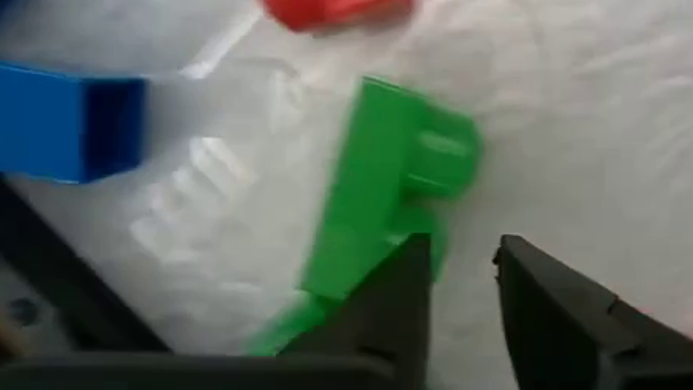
### I want to know how far the surface at <356, 139> is from the surface at <68, 310>. (Unit: inches) Digits only.
4.8

### How far away from the viewer does the surface at <356, 139> sit? (Unit: inches) Digits only.
5.4

### the camera and the surface at <555, 113> less than 8.5 inches apart?
Yes.

### how far away is the surface at <68, 310> from the camera in this shot
(Unit: inches) Digits only.
7.3

### Along the viewing direction, how far away is the surface at <558, 164>? (Unit: inches) Digits only.
6.2

